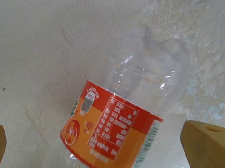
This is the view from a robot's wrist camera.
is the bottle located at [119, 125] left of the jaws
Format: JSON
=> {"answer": false}
